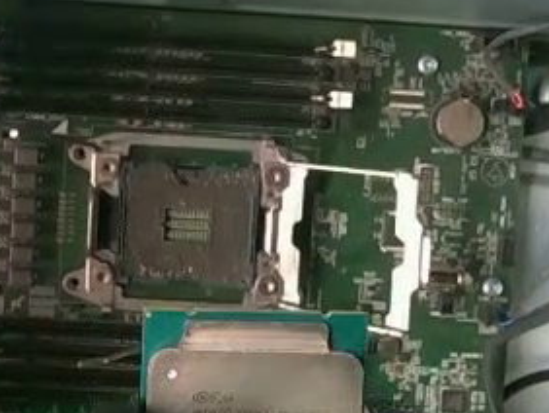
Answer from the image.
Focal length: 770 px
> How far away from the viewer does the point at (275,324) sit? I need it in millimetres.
159
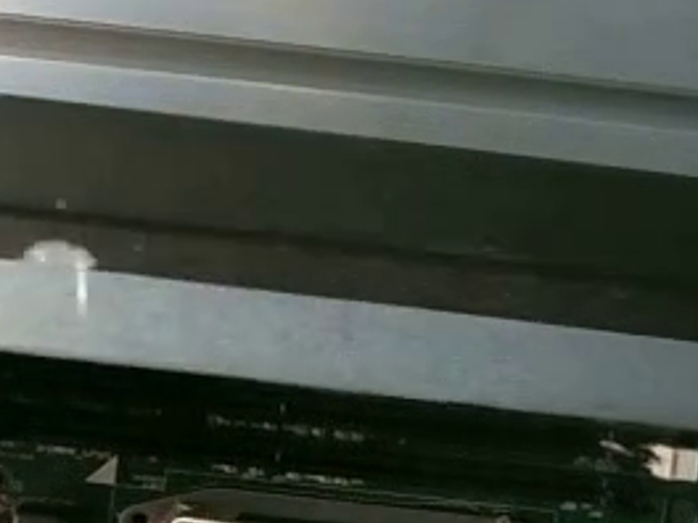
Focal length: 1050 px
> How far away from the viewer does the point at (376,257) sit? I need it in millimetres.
79
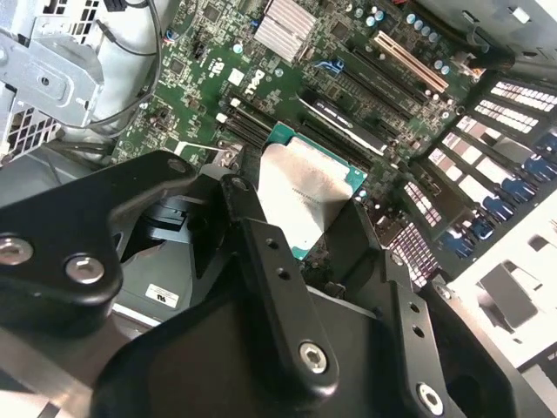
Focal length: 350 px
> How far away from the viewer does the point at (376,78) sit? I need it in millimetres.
335
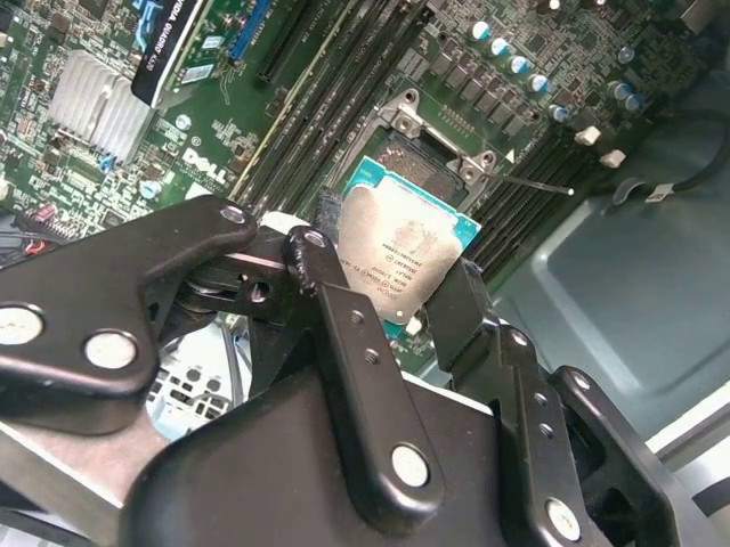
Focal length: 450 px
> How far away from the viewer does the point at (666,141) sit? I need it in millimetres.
237
